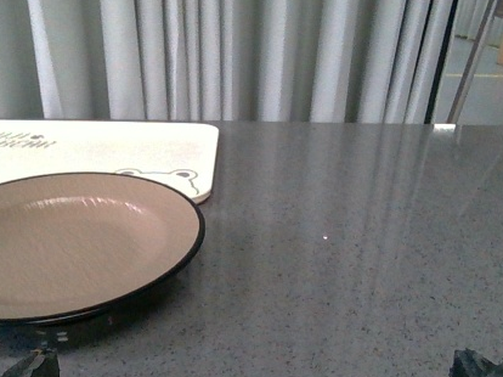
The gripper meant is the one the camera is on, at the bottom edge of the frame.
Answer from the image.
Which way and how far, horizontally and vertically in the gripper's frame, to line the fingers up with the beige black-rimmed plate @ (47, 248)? Left by 5.4 inches; down by 4.8 inches.
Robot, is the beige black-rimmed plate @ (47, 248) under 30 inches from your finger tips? Yep.
